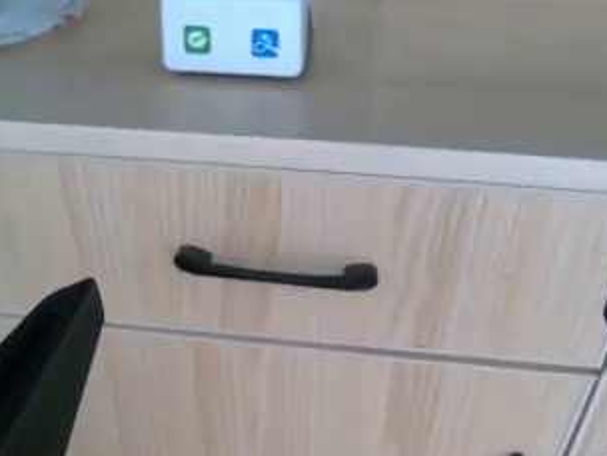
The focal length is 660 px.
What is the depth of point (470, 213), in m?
0.374
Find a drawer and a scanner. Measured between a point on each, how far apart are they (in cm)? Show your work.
Drawer: at (274, 273), depth ~ 39.8 cm
Scanner: at (238, 21), depth ~ 40.3 cm
Offset in the image plane ~ 15.8 cm
Depth offset = 40.3 - 39.8 = 0.5 cm
Distance = sqrt(offset in the image plane**2 + depth offset**2) = sqrt(15.8**2 + 0.5**2) = 15.8 cm
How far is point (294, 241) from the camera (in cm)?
39.4
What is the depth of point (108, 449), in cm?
52.5
